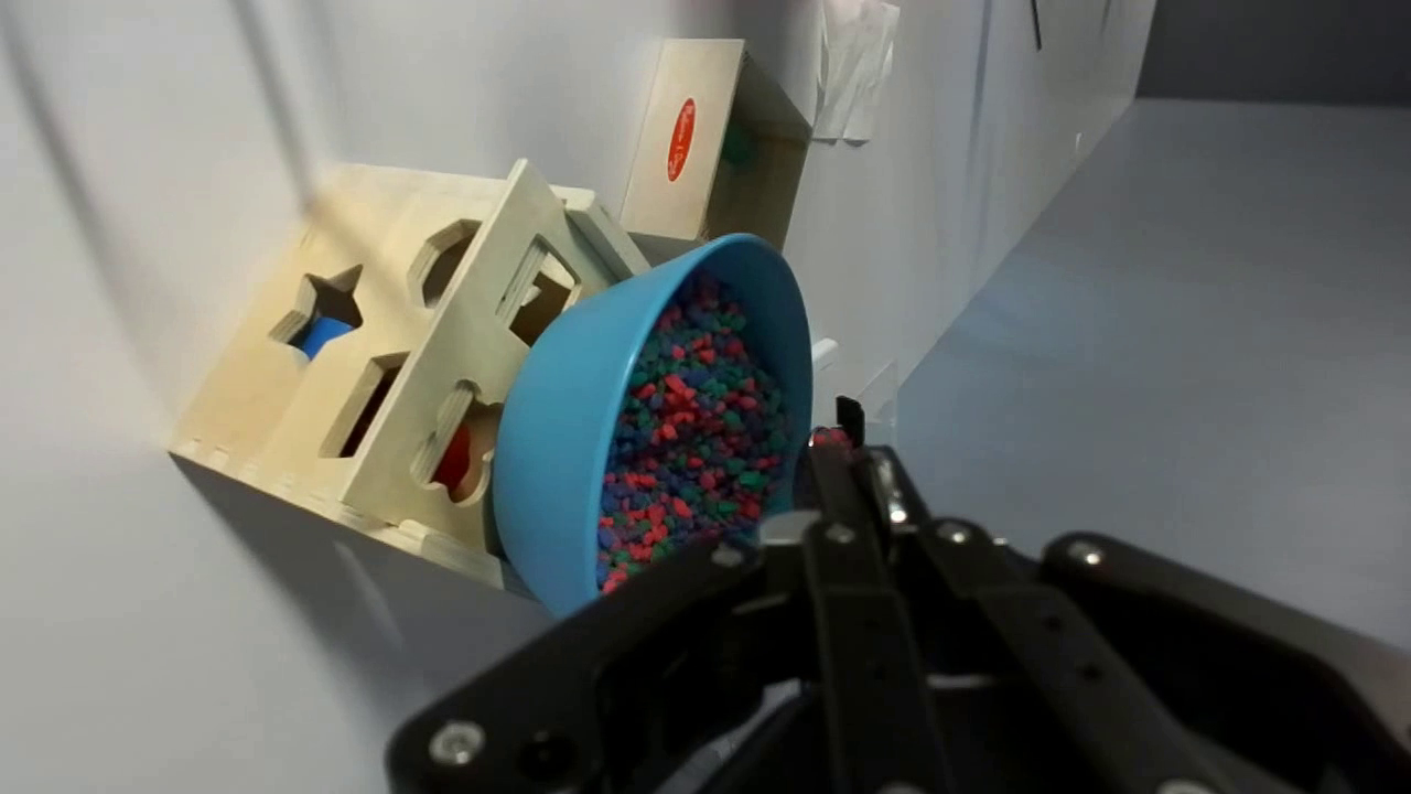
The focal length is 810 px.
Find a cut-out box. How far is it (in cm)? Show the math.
Pixel: (349, 406)
Opposite edges: (332, 521), (489, 179)
Size in pixels = √((489 − 332)² + (521 − 179)²) = 376 px
Physical size ≈ 13.9 cm
Depth = focal length × physical size / size in pixels = 810 × 13.9 / 376 = 29.9 cm
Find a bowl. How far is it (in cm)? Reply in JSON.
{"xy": [570, 384], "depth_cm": 24.3}
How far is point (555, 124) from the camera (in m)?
0.462
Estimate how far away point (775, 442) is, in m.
0.361
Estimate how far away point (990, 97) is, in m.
1.320
